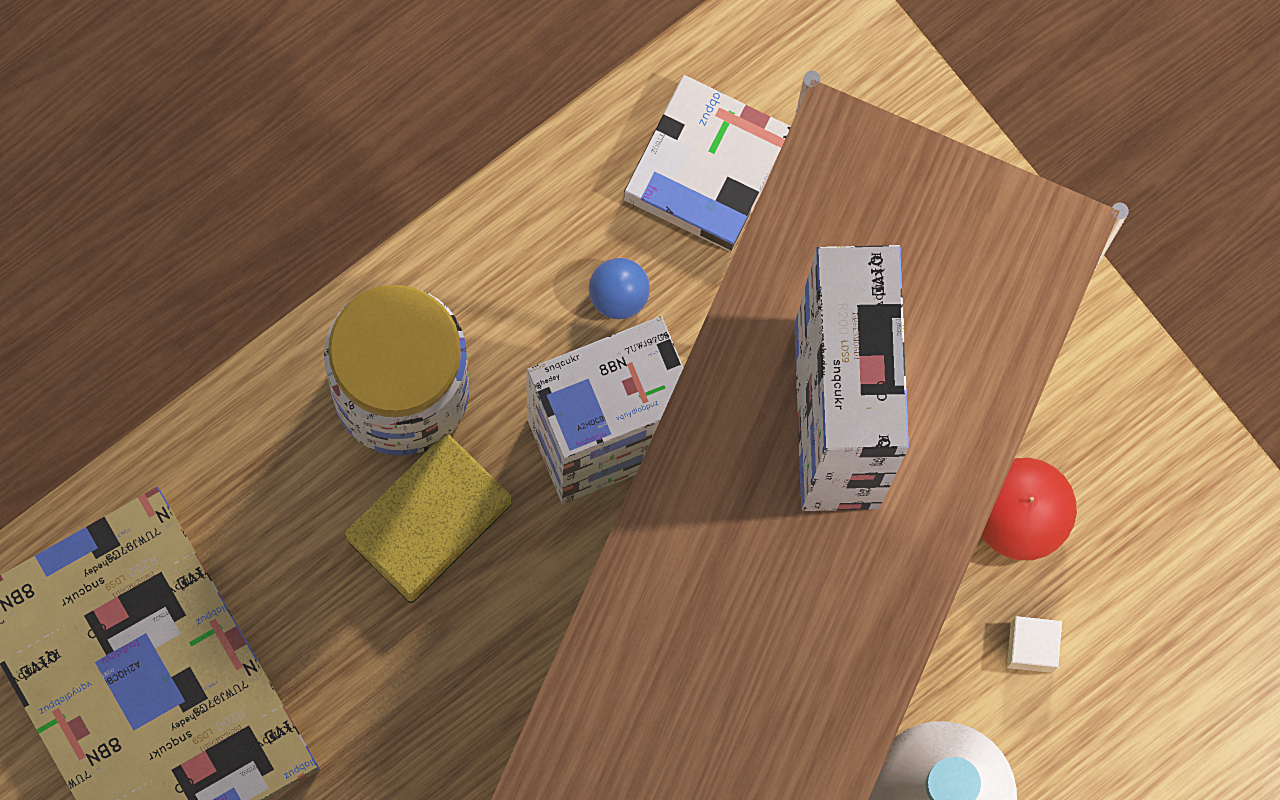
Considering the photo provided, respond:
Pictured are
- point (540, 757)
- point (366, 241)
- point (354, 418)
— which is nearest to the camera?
point (540, 757)

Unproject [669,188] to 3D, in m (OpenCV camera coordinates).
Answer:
(0.019, -0.137, 2.754)

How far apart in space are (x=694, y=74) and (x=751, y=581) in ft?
2.726

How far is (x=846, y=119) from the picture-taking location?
2.065 m

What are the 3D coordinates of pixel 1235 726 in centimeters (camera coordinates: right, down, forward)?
(38.1, 20.9, 272.4)

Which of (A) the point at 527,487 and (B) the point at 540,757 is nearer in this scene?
(B) the point at 540,757

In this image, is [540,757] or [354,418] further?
[354,418]

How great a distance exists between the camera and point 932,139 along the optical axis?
206.4 cm

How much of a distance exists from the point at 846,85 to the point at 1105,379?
25.8 cm

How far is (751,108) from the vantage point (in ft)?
9.072

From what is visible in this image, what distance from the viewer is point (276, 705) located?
2691 mm

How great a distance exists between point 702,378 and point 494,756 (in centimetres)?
72.1

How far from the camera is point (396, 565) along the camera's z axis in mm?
2701

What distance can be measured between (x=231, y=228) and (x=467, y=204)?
0.993 meters

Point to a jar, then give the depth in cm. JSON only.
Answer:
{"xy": [397, 369], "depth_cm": 261.8}

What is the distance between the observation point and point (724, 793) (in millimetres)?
2002

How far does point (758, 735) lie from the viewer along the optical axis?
2.008m

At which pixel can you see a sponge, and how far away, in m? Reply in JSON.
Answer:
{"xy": [428, 518], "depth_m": 2.707}

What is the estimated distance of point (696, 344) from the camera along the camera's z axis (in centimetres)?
204.2
